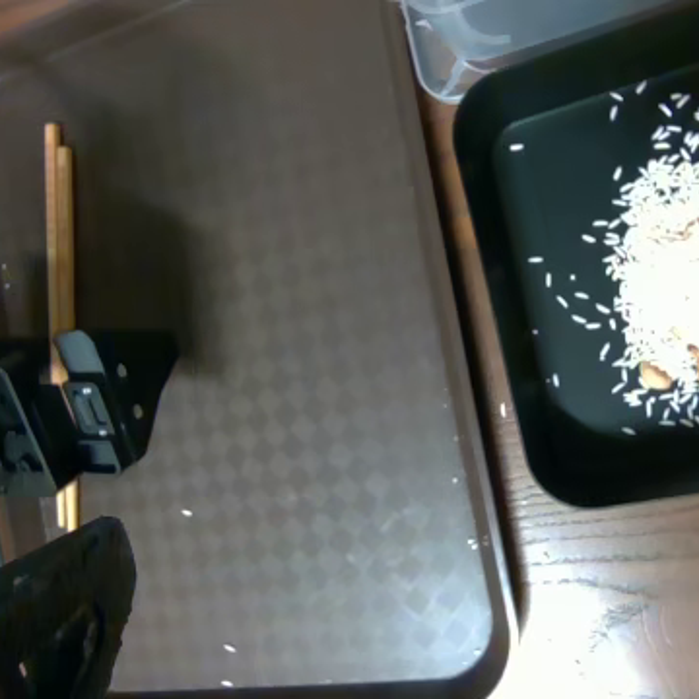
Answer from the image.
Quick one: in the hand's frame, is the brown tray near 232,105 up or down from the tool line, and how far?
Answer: Move 4.9 centimeters up.
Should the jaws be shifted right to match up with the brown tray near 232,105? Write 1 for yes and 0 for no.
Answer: 0
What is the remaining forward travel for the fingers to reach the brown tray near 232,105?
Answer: Around 29.0 centimeters to go.
